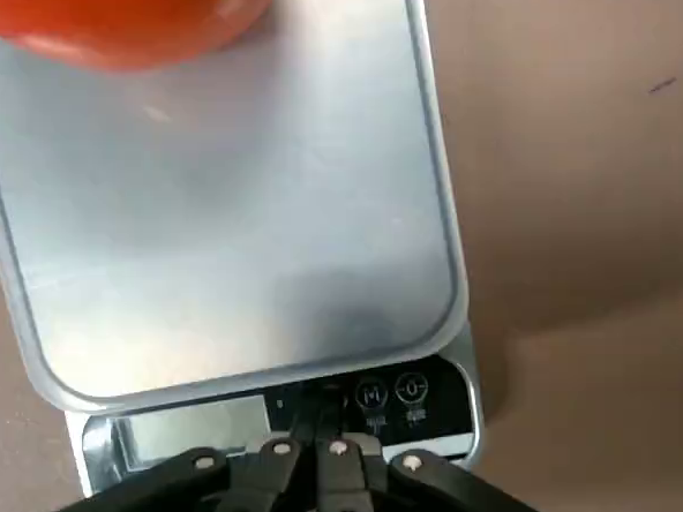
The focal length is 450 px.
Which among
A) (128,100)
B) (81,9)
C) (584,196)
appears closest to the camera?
(81,9)

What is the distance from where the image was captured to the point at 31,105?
0.454 ft

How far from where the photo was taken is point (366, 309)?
0.142m

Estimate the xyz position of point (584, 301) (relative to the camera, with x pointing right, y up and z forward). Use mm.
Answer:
(97, -18, 177)

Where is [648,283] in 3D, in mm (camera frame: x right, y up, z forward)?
(123, -11, 176)

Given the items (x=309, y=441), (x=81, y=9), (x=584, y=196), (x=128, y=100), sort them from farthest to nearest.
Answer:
(x=584, y=196) > (x=128, y=100) > (x=309, y=441) > (x=81, y=9)

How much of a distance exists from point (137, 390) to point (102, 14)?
0.108 meters

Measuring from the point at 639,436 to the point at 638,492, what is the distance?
0.081ft

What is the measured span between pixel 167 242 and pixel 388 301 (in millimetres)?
72

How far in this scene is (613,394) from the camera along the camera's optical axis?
179 millimetres

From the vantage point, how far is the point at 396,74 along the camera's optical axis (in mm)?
139

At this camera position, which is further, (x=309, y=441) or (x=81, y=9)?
(x=309, y=441)

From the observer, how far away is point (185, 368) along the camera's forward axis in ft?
0.471

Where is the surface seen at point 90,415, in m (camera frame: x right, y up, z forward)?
(-0.091, -0.058, 0.160)

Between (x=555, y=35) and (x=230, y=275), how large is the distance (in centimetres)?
15.0

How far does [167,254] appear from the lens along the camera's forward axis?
14.1 cm

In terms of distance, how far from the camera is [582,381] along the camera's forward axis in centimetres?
17.9

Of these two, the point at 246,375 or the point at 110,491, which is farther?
the point at 246,375

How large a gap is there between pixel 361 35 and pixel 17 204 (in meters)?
0.119

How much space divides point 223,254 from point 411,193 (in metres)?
0.062

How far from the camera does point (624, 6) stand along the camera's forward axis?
169mm

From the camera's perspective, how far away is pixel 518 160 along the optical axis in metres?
0.174

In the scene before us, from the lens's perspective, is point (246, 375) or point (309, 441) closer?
point (309, 441)
